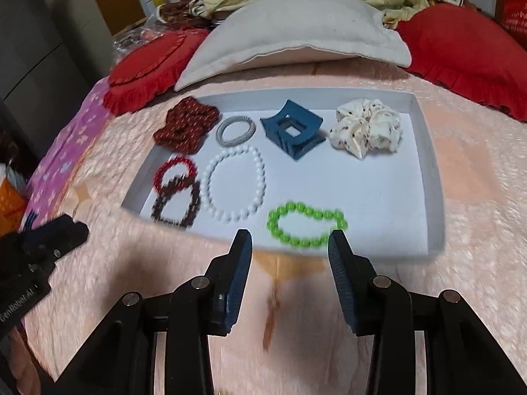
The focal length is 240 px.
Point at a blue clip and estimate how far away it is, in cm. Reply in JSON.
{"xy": [295, 116], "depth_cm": 27.2}
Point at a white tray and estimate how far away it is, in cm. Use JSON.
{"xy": [388, 195], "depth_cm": 21.9}
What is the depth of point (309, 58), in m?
0.351
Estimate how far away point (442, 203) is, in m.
0.171
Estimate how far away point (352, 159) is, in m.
0.253
